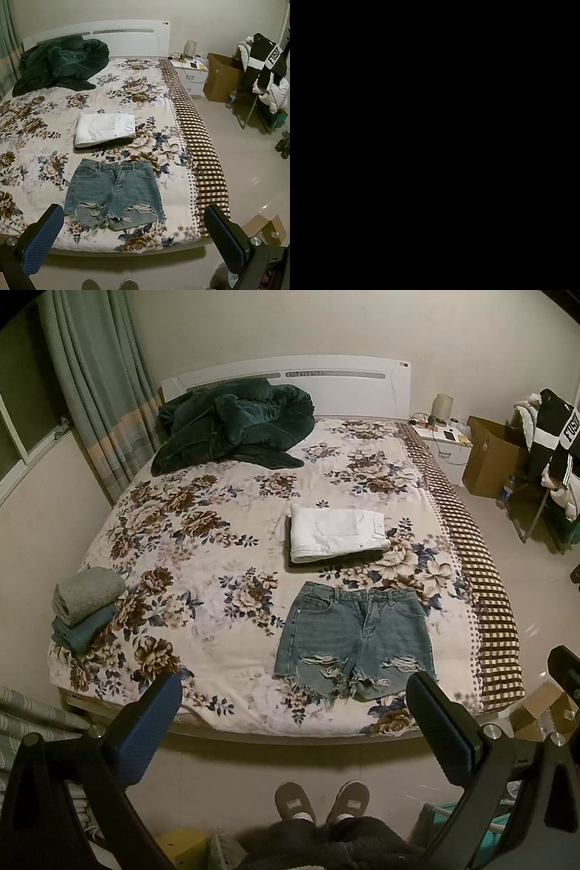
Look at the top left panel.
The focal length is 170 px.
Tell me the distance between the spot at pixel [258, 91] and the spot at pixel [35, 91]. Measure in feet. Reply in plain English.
Approximately 7.0 feet.
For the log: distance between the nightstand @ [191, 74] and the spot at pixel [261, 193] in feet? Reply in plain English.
The distance is about 4.8 feet.
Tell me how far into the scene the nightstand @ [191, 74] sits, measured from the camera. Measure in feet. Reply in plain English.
Maybe 5.8 feet.
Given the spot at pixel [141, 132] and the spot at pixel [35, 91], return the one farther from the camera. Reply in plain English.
The spot at pixel [35, 91] is deeper.
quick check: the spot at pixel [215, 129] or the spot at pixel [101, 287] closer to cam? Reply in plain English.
It looks like the spot at pixel [101, 287] is nearer.
